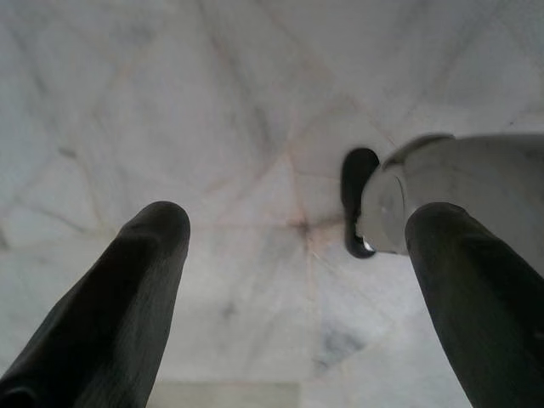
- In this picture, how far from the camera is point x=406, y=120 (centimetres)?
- Depth: 58.1 cm.
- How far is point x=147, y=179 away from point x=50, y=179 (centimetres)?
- My estimate is 18.5 cm.
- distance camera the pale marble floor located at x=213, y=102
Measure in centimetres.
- Close to 59.8 cm.
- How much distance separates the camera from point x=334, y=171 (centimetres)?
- About 59.8 cm.
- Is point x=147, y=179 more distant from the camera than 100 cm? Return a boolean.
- false
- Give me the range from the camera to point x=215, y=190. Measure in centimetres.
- Point x=215, y=190 sits about 62.4 cm away.
